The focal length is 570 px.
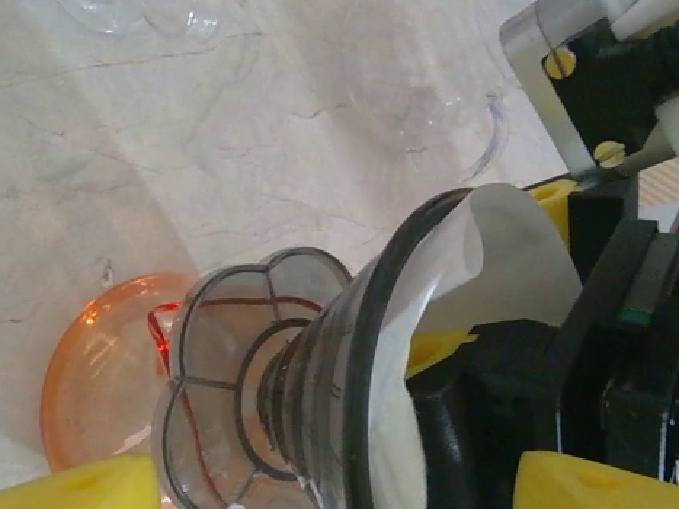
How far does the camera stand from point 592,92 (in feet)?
0.38

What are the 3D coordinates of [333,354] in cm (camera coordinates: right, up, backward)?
(-0.1, -1.9, -10.9)

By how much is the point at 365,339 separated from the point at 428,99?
1.164 ft

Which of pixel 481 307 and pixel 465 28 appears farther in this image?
pixel 465 28

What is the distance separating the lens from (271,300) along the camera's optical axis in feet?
0.58

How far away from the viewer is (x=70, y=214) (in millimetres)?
227

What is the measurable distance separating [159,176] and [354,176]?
0.437 ft

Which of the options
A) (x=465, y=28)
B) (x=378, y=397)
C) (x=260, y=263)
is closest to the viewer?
(x=378, y=397)

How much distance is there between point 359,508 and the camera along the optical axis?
94mm

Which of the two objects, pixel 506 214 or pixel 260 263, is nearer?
pixel 506 214

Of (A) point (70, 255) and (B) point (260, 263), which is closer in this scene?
(B) point (260, 263)

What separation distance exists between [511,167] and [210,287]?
0.40 metres

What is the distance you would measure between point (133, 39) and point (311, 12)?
0.13 m

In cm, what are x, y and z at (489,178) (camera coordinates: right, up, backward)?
(12.4, 6.3, -47.7)

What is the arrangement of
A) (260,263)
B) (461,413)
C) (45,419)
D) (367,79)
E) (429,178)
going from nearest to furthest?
(461,413)
(260,263)
(45,419)
(367,79)
(429,178)

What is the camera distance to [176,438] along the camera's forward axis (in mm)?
148

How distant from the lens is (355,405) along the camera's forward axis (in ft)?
0.32

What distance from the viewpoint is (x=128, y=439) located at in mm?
229

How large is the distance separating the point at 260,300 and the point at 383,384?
85 mm

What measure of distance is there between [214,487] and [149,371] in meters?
0.10

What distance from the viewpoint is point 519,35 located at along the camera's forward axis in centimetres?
11.6

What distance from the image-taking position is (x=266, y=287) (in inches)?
6.98

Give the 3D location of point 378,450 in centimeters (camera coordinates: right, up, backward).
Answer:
(0.7, -3.3, -9.5)
